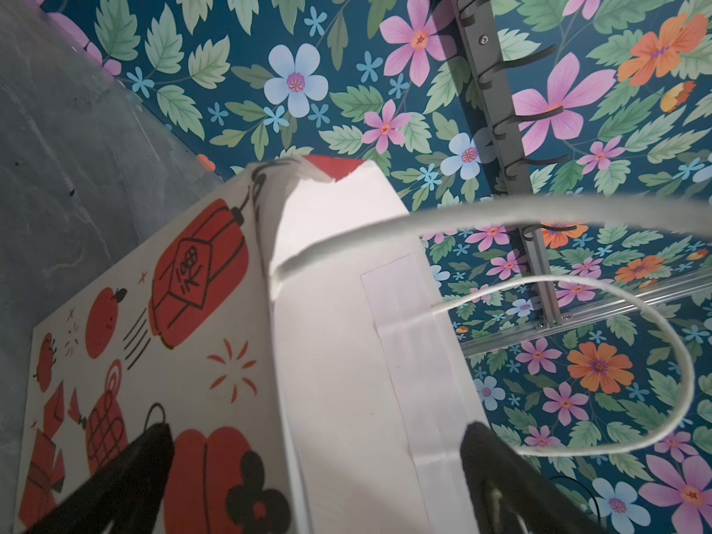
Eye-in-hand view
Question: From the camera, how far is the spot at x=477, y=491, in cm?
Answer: It's 9.0 centimetres away.

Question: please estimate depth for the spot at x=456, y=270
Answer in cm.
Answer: The camera is 72.5 centimetres from the spot at x=456, y=270.

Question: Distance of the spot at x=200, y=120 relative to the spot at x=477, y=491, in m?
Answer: My estimate is 0.499 metres.

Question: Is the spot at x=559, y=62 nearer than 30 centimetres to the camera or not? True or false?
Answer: False.

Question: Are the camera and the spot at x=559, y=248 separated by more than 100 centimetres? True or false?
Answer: False.

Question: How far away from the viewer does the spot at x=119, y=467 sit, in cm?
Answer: 6.6 centimetres from the camera.

